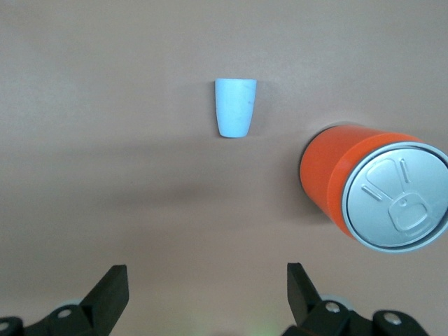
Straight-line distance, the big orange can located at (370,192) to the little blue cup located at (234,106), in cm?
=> 25.8
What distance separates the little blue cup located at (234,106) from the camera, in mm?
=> 482
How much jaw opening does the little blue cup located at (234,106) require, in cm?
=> 7.3
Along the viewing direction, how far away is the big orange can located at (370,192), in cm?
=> 37.3
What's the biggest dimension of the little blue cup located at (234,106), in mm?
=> 108
